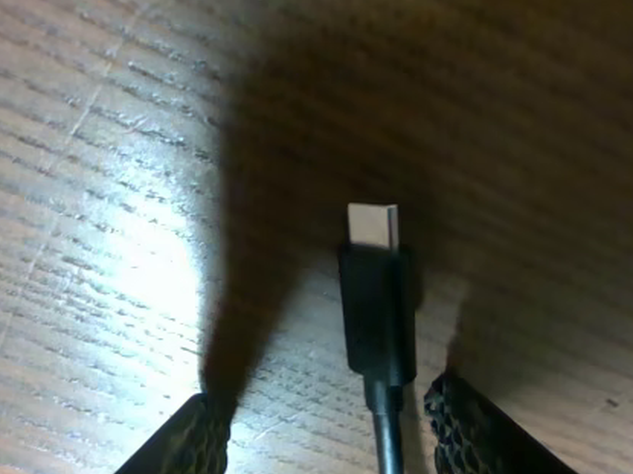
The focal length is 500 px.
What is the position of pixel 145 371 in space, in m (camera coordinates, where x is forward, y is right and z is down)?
(0.096, -0.033, 0.026)

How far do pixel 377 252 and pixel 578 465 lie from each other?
2.72 inches

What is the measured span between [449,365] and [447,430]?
0.012 m

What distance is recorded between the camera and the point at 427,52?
0.224 ft

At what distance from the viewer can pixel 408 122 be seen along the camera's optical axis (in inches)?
2.86

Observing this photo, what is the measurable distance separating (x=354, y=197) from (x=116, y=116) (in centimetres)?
3.8

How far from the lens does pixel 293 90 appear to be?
7.1 centimetres

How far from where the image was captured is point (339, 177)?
0.077 meters

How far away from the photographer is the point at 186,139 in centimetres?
7.5

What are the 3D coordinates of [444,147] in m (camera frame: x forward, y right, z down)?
(0.074, 0.019, -0.013)

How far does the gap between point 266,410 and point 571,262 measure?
6.3 cm

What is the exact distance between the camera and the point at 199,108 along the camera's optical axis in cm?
7.2

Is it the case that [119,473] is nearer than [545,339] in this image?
Yes

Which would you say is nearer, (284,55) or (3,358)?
(284,55)

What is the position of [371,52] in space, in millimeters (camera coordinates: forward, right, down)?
(69, 8, -25)

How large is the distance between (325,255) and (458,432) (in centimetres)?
3.6

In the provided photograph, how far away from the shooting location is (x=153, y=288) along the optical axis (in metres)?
0.087

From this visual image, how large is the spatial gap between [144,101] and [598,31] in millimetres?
64

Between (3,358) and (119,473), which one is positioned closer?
(119,473)

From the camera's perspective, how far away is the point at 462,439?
0.256ft

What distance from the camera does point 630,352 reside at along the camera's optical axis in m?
0.090
